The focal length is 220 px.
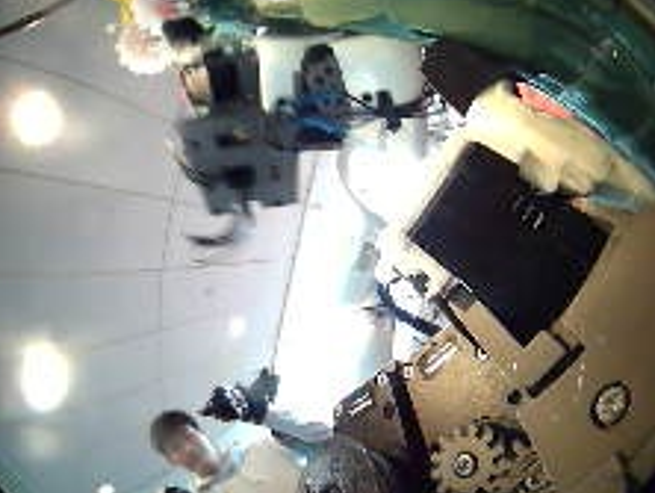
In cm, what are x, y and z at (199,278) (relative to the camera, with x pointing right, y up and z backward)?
(-124.4, -33.1, -197.0)

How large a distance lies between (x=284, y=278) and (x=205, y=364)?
1.671 m

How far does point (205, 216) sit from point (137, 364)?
1.509 meters

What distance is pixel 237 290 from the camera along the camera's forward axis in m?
2.517

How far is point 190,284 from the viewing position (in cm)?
188.1

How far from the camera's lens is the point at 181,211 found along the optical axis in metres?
1.646

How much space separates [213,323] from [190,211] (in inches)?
50.52

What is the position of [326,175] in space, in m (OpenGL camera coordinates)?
(-0.021, 1.228, -3.744)

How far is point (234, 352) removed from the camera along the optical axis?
268.1cm

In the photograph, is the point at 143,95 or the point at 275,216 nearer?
the point at 143,95

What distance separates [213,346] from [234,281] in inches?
32.37

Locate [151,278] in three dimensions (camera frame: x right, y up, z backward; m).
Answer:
(-1.420, -0.286, -1.499)

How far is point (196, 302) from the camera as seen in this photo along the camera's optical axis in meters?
1.976

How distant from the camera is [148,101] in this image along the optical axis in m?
1.112

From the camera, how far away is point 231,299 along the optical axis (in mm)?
2449

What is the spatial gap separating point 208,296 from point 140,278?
0.786 meters

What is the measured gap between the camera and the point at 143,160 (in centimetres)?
122.0

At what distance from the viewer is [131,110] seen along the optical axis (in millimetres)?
1016

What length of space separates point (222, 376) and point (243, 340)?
1.833 ft
